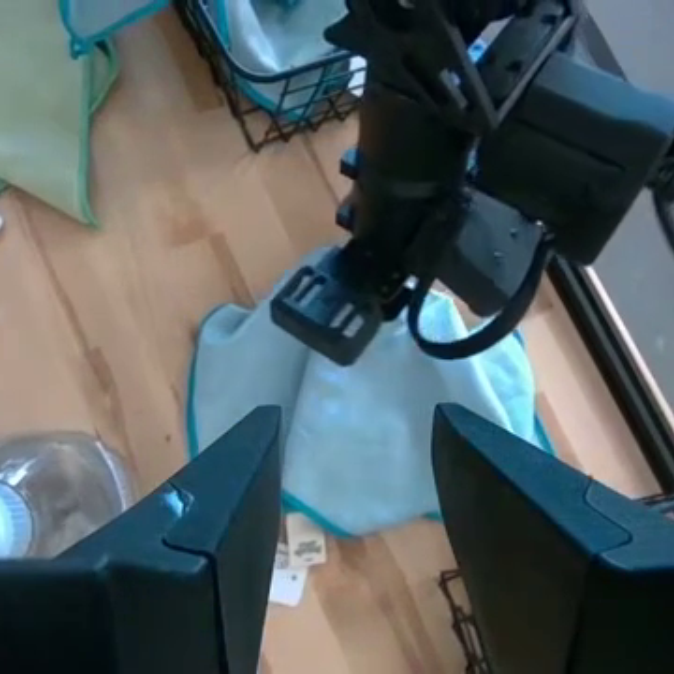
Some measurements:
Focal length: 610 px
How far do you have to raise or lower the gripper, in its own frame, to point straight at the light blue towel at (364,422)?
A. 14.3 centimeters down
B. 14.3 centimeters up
A
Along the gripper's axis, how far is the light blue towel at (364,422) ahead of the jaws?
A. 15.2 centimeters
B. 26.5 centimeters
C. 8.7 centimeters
B
